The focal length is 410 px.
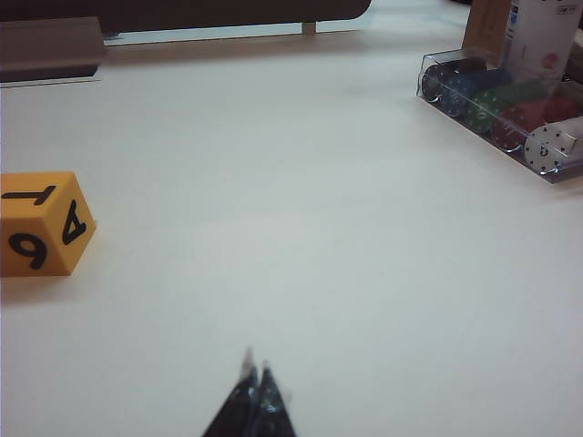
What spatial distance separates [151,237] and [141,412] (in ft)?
0.438

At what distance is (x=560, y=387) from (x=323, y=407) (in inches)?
4.77

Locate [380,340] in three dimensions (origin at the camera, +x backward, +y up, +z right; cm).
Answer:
(-23.4, -6.9, 4.7)

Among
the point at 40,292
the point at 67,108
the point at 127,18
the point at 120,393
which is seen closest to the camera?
the point at 120,393

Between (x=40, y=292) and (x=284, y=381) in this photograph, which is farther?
(x=40, y=292)

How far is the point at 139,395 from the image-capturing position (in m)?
0.211

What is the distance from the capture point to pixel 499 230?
12.06 inches

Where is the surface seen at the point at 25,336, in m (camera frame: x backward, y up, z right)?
(-0.240, -0.069, -0.156)

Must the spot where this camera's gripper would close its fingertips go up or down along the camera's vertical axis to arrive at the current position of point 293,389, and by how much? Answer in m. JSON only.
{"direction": "down", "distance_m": 0.051}

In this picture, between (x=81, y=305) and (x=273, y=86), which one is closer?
(x=81, y=305)

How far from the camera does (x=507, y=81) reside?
437mm

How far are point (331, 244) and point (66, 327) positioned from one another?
0.174 meters

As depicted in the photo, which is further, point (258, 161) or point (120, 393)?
point (258, 161)

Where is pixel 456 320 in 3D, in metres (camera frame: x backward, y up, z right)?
(-0.243, -0.061, 0.094)

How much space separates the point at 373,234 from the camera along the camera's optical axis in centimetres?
30.5

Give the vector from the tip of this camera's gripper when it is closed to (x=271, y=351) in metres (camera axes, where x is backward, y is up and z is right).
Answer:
(-0.133, -0.037, -0.005)

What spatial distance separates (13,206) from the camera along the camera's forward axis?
25.4 centimetres

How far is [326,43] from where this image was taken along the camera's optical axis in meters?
0.667

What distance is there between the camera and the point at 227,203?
0.336 m

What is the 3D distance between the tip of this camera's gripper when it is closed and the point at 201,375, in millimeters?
138

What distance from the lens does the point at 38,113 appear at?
47.5 cm

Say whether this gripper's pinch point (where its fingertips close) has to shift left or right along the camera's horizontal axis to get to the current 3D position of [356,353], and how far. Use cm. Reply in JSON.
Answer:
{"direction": "right", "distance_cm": 4.2}

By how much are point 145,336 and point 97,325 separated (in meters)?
0.031

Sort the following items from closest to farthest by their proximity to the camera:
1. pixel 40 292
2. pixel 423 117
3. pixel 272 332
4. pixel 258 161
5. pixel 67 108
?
pixel 272 332 < pixel 40 292 < pixel 258 161 < pixel 423 117 < pixel 67 108

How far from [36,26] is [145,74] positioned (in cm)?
18.8

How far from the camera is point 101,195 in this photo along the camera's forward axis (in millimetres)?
348

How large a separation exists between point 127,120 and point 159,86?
98mm
